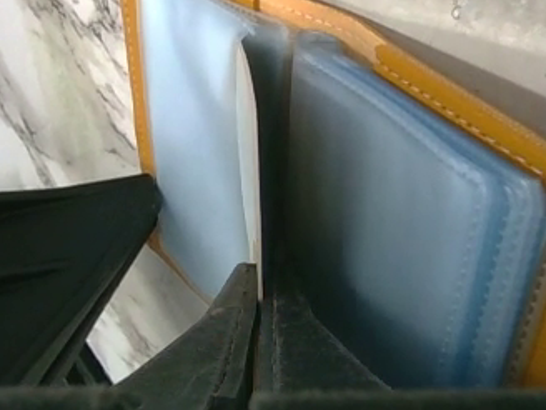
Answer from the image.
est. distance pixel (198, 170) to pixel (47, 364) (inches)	2.6
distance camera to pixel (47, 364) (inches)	7.1
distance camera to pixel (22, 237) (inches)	7.4
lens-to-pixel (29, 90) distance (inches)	11.9
